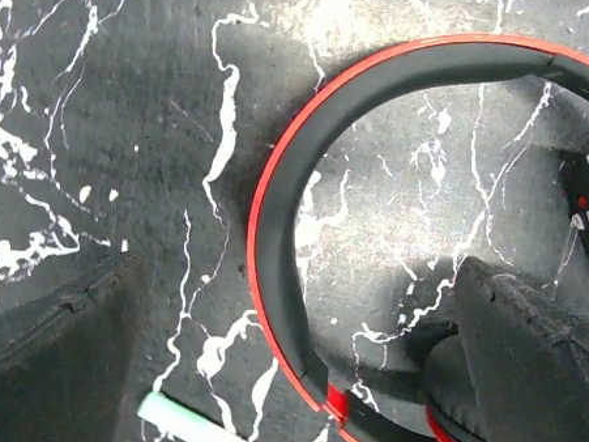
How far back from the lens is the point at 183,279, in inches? 9.9 in
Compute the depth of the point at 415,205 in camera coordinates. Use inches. 9.8 in
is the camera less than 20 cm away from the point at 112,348 yes
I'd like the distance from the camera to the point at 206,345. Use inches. 10.3 in
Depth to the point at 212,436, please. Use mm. 270 mm
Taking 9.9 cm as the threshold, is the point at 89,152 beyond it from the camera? yes
